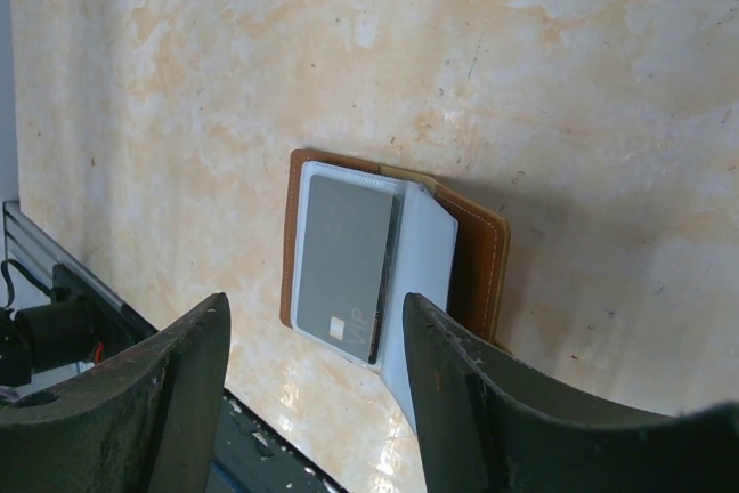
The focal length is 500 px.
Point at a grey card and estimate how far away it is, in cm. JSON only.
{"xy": [351, 210], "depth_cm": 23.7}
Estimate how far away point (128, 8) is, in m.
0.383
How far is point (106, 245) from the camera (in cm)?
46.8
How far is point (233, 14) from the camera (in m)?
0.297
